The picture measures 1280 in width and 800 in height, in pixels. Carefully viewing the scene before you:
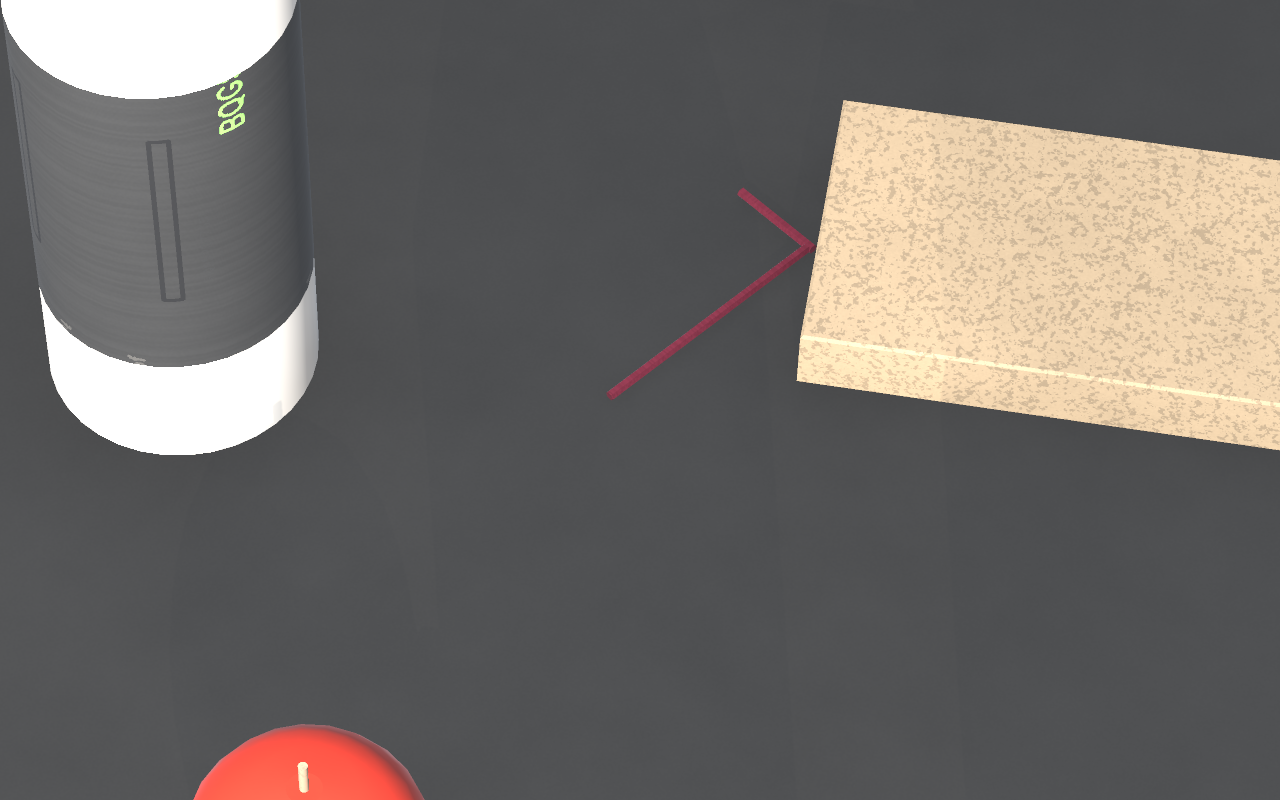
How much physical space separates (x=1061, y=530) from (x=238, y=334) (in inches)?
9.13

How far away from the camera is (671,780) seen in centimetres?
118.5

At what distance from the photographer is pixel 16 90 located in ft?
3.796

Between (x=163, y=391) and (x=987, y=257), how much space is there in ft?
0.771

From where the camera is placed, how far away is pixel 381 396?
1259 millimetres

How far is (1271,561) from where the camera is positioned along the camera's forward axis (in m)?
1.232

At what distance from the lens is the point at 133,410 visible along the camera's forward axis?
1231 mm

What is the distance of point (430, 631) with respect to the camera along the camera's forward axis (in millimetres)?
1212

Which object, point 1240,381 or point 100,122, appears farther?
point 1240,381

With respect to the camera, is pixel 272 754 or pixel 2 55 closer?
pixel 272 754

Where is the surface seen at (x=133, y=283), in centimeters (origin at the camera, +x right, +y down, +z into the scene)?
(-13.4, -3.1, 118.6)

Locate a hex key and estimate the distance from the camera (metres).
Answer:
(732, 302), 1.279 metres

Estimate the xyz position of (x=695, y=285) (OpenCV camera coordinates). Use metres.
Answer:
(0.016, -0.033, 1.286)

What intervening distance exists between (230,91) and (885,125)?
23.8 cm

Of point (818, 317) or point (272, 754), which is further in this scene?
point (818, 317)

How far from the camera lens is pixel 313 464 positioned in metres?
1.244

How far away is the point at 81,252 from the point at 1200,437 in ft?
1.036

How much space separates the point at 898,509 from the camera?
1.240 m
